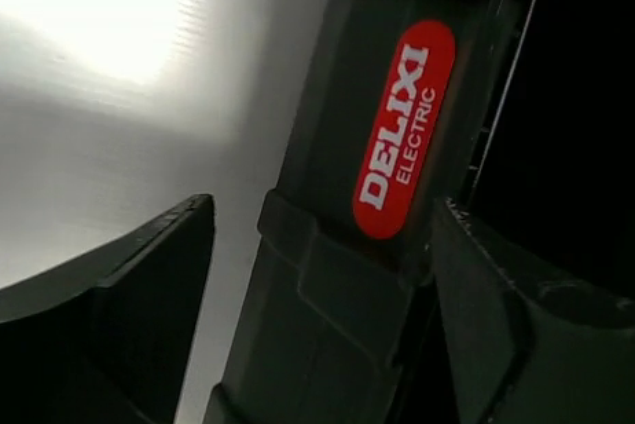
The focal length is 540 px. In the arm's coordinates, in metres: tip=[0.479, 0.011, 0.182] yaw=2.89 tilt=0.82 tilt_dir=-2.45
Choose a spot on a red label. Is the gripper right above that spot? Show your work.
Red label: at (422, 64)
Spot straight below the gripper: (179, 121)
Offset right in the picture ≈ 0.057 m
Offset up in the picture ≈ 0.035 m
Picture right, in the arm's axes = (cos(yaw), sin(yaw)) = (cos(2.89), sin(2.89)) = (-0.969, 0.249)
Picture up, in the arm's axes = (-sin(yaw), cos(yaw)) = (-0.249, -0.969)
Move = offset right × picture right + offset up × picture up = 0.057 × (-0.969, 0.249) + 0.035 × (-0.249, -0.969) = (-0.064, -0.020) m
New position = tip + move = (0.479, 0.011) + (-0.064, -0.020) = (0.415, -0.009) m
Length of the move = √((-0.064)² + (-0.020)²) = 0.067 m
Lined up (within 0.02 m)? 0.067 ≥ 0.02, so no
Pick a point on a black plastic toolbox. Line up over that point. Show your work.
Black plastic toolbox: at (502, 70)
Spot straight below the gripper: (179, 121)
Offset right in the picture ≈ 0.060 m
Offset up in the picture ≈ 0.036 m
Picture right, in the arm's axes = (cos(yaw), sin(yaw)) = (cos(2.89), sin(2.89)) = (-0.969, 0.249)
Picture up, in the arm's axes = (-sin(yaw), cos(yaw)) = (-0.249, -0.969)
Move = offset right × picture right + offset up × picture up = 0.060 × (-0.969, 0.249) + 0.036 × (-0.249, -0.969) = (-0.067, -0.020) m
New position = tip + move = (0.479, 0.011) + (-0.067, -0.020) = (0.412, -0.009) m
Length of the move = √((-0.067)² + (-0.020)²) = 0.070 m
Already lined up (within 0.02 m)? 0.070 ≥ 0.02, so no
